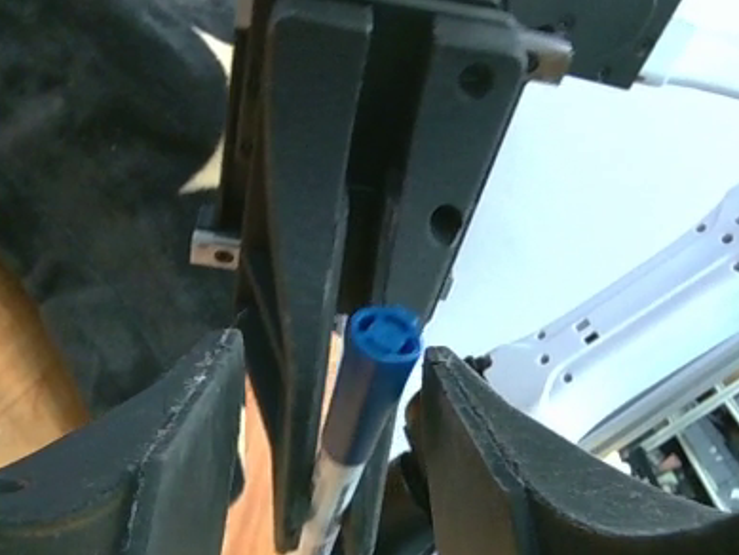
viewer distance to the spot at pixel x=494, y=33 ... 6 in
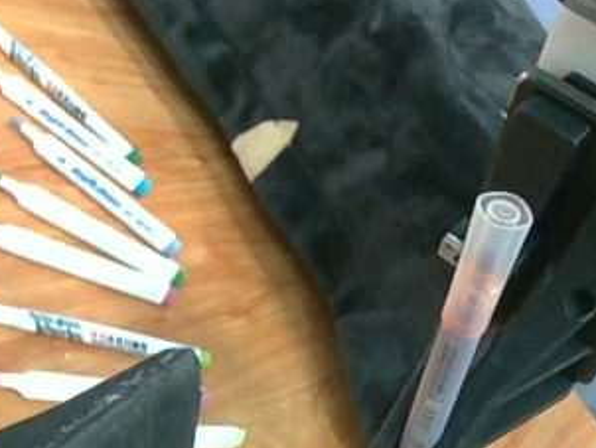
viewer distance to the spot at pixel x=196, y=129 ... 23 in
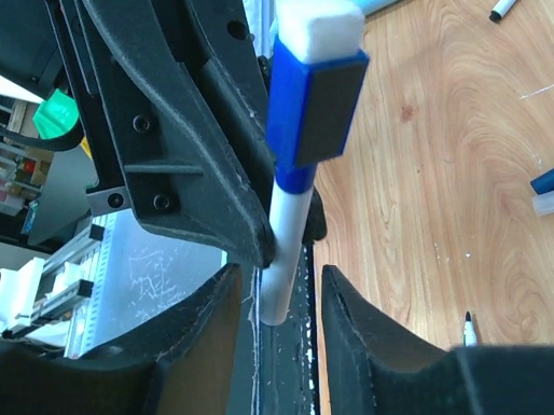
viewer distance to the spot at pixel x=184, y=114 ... 5 in
